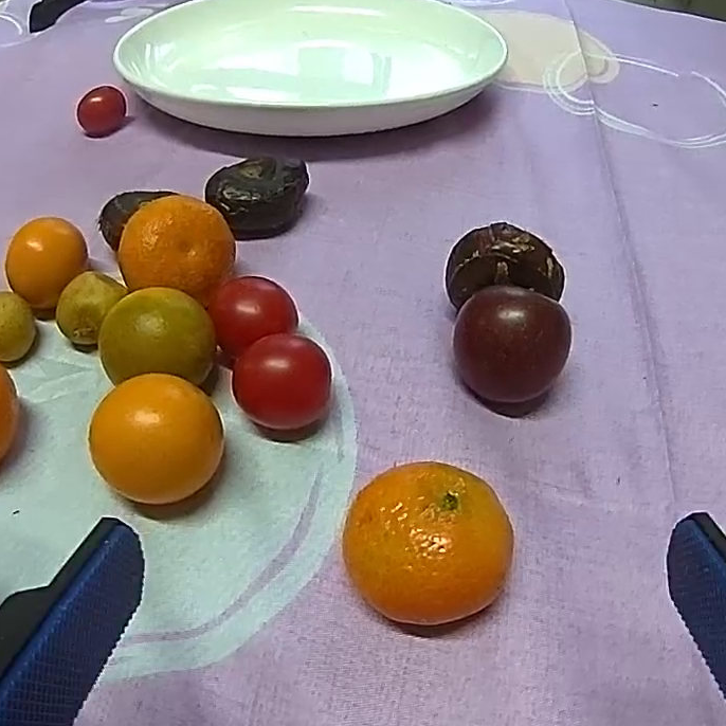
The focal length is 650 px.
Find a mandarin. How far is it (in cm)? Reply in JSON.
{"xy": [429, 541], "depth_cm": 14.7}
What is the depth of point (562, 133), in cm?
36.9
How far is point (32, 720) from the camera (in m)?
0.063
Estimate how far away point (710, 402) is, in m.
0.222
